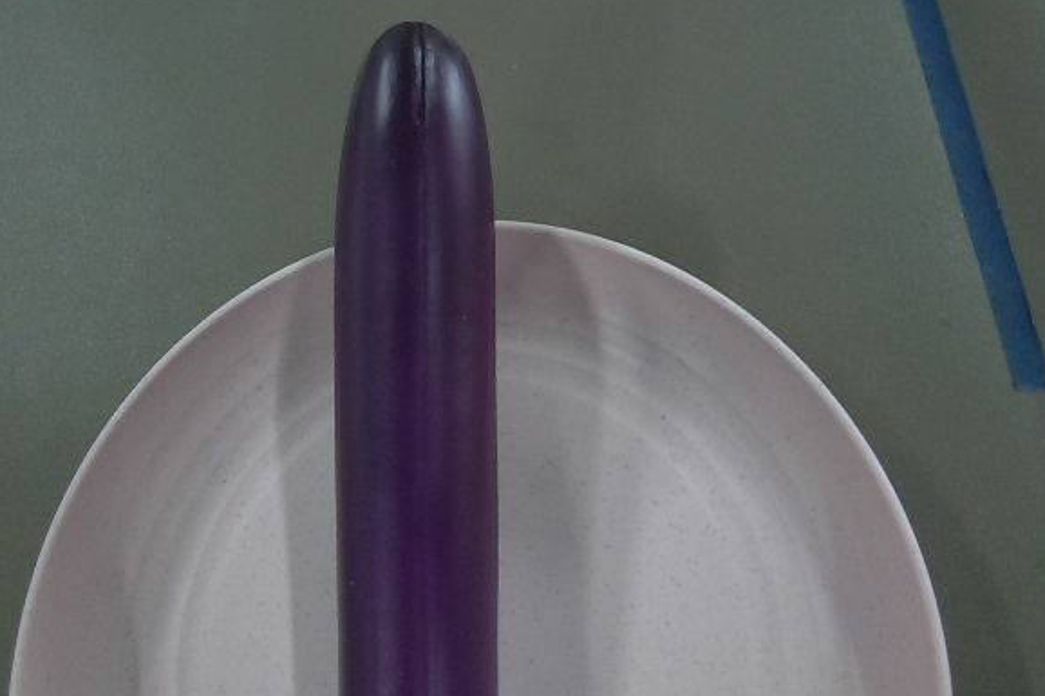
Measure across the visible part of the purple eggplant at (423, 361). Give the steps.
Physical span ≈ 3.9 cm
Endpoints: (335, 362), (494, 361)
Apparent span = √((494 - 335)² + (362 - 361)²) = 159 px
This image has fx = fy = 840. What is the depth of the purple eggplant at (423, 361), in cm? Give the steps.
Distance from the camera = focal length · physical span / apparent span = 840 · 3.9 / 159 = 20.6 cm
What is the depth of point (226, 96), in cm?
30.1
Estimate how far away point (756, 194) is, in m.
0.26
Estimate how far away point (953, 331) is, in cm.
24.1
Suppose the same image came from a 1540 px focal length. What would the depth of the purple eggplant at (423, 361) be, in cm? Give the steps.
Distance from the camera = focal length · physical span / apparent span = 1540 · 3.9 / 159 = 37.8 cm
